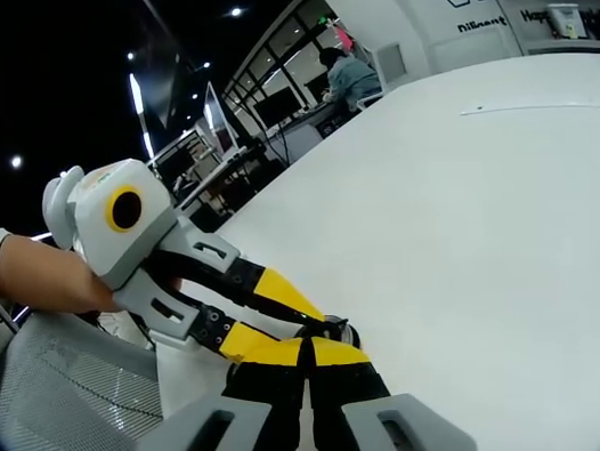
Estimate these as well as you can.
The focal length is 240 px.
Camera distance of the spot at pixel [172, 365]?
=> ~216 mm
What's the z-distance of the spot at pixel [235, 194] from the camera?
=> ~3363 mm
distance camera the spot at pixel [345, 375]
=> ~72 mm
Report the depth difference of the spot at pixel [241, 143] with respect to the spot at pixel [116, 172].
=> ~584 mm
